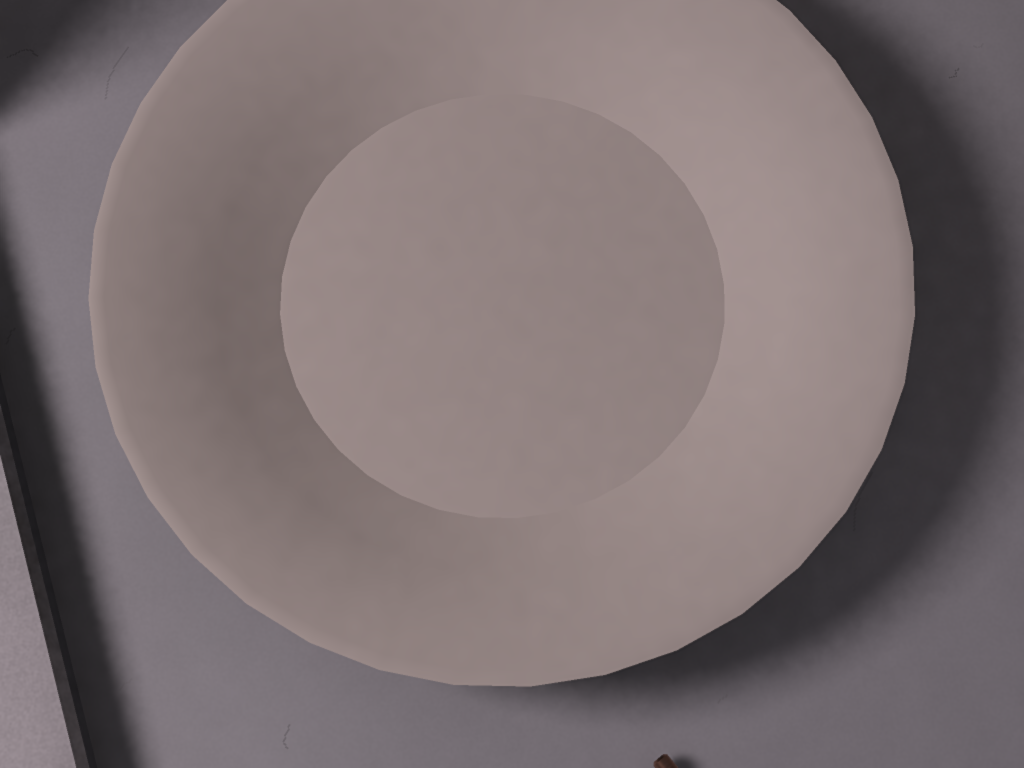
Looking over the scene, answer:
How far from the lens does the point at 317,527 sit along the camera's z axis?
1.253 feet

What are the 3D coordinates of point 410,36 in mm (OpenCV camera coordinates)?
(-21, -72, 410)

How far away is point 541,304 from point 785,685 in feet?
0.295

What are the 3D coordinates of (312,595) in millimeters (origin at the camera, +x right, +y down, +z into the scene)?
(-37, 40, 371)

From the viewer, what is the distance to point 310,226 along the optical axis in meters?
0.406

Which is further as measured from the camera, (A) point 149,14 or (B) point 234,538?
(A) point 149,14

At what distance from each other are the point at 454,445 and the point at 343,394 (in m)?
0.025

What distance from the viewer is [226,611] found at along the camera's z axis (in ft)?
1.278

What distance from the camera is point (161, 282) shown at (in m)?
0.391

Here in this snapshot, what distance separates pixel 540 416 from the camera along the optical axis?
396 millimetres

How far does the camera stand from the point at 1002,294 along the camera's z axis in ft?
1.333

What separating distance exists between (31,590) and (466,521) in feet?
0.278

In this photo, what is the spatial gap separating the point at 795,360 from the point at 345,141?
4.06 inches

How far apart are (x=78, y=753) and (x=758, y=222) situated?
0.169 meters

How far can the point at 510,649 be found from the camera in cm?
36.8

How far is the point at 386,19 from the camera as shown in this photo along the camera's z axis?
408 mm

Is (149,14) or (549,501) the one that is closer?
(549,501)

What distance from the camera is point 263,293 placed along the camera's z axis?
40.1 centimetres

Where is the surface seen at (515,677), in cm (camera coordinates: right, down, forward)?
(0.1, 5.4, 36.4)

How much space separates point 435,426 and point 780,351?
70mm

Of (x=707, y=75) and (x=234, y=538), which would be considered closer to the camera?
(x=234, y=538)
